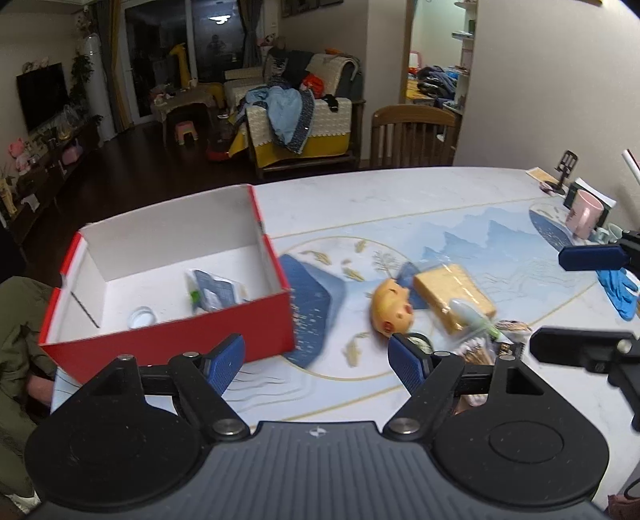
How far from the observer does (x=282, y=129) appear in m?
1.671

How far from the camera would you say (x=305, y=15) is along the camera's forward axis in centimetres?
240.5

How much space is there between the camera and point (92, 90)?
272.3 cm

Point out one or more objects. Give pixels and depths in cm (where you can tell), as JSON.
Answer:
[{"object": "blue glove", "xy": [618, 286]}, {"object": "pink mug", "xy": [584, 215]}, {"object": "orange toy", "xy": [391, 310], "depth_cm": 31.8}, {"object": "wooden chair", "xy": [411, 136]}, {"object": "red box", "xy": [255, 324], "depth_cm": 27.5}, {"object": "phone stand", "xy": [564, 169], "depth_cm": 63.2}]

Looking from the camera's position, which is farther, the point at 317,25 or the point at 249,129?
the point at 317,25

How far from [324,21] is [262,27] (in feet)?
6.950

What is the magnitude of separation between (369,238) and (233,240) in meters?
0.216

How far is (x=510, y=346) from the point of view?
0.942 feet

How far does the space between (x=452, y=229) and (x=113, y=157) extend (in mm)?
3721

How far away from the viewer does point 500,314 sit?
0.367 meters

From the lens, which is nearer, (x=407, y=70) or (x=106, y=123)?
(x=407, y=70)

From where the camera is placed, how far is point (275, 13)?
3265mm

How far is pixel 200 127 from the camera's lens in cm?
306.3

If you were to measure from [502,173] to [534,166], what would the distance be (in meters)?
0.290

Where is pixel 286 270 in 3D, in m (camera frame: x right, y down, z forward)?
(-0.044, 0.005, 0.432)

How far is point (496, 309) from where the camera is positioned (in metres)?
0.374

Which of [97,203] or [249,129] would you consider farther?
[97,203]

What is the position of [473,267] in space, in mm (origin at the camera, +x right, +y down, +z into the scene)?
(253, 2, 435)
